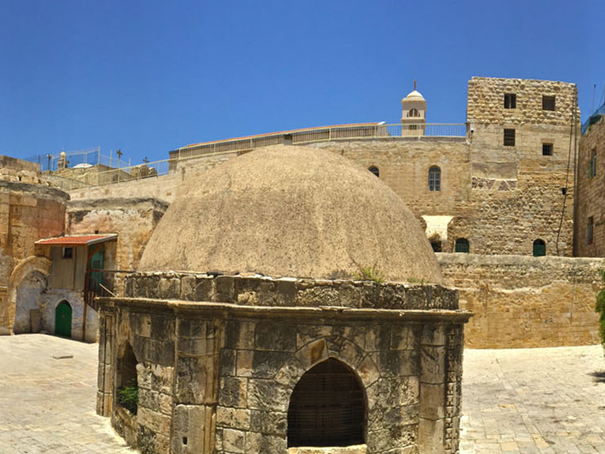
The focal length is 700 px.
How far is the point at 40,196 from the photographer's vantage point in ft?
69.6

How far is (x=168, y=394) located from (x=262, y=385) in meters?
1.22

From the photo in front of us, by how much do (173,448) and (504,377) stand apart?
10362 mm

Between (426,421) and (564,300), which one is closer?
(426,421)

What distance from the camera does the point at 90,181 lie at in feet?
112

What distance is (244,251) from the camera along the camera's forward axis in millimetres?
8582

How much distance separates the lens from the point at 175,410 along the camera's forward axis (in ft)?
26.1

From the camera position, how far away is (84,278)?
20648 mm

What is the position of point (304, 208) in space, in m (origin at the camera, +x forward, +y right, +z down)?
(8.93, 0.02, -0.23)

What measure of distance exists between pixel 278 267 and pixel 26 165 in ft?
91.6

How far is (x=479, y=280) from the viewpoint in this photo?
20720mm

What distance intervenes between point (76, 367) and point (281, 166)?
8808 millimetres

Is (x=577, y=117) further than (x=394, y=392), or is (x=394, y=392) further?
(x=577, y=117)

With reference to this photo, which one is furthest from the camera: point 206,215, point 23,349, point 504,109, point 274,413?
point 504,109

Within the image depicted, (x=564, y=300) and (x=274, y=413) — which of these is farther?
(x=564, y=300)

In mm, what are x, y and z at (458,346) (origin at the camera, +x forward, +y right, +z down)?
(8960, 1946, 1495)

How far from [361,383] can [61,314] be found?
15.3 meters

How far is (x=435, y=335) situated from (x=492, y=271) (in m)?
12.7

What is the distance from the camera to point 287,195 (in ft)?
29.8

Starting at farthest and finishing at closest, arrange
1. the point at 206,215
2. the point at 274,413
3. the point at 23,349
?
the point at 23,349
the point at 206,215
the point at 274,413

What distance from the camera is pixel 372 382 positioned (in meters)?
8.11

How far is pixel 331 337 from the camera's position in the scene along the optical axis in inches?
314

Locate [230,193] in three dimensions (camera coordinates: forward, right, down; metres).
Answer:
(9.35, -0.97, -0.45)
